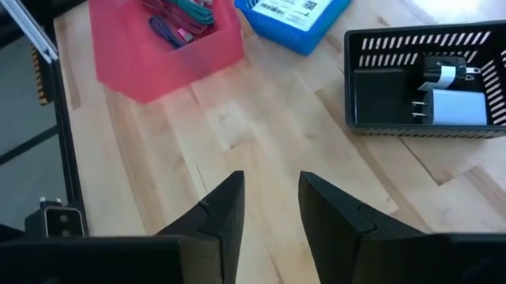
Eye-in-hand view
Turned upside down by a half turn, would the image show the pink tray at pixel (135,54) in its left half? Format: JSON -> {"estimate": "no"}
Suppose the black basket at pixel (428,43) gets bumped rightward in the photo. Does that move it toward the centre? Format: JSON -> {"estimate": "no"}
